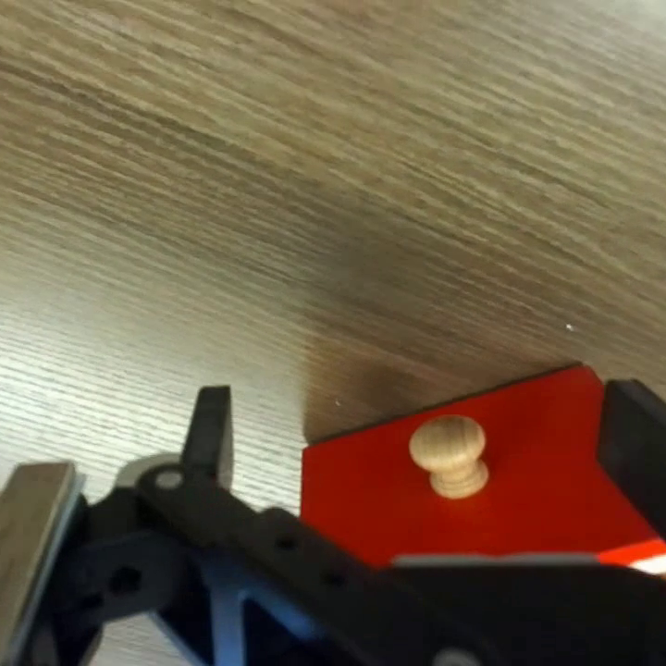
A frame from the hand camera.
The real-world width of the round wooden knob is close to 2.1 cm.
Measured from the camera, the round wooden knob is 21.6 cm away.
